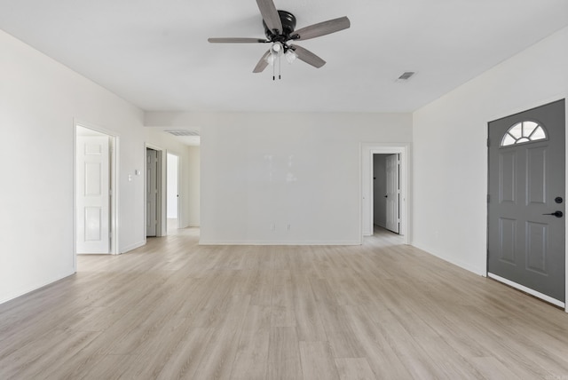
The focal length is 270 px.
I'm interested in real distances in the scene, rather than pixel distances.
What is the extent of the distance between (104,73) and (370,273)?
469cm

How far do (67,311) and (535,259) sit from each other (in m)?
4.92

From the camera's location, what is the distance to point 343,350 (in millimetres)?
2012

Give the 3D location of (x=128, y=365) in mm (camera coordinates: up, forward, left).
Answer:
(-1181, 1841, 1049)

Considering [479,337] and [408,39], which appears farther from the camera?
[408,39]

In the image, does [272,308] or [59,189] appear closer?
[272,308]

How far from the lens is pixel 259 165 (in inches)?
228

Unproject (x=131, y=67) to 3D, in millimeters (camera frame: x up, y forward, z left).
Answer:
(1624, 3611, 2011)

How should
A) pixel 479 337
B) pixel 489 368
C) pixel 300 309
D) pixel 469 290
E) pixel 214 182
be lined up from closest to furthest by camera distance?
pixel 489 368 < pixel 479 337 < pixel 300 309 < pixel 469 290 < pixel 214 182

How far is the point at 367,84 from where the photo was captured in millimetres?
4215

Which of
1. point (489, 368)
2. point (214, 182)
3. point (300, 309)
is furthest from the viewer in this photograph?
point (214, 182)

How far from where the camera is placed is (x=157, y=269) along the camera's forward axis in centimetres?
405

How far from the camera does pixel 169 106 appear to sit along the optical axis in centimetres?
538

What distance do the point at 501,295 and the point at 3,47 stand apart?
6008 mm

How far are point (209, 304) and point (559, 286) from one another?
354cm

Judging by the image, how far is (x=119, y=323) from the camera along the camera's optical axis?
241 cm

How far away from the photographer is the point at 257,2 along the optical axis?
189 cm

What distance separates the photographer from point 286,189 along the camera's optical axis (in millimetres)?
5809

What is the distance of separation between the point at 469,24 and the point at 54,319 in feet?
15.7

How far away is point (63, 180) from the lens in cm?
362

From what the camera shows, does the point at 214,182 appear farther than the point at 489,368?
Yes

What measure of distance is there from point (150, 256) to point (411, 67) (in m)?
5.07

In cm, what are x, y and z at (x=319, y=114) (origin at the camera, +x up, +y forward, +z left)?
(159, 580, -76)
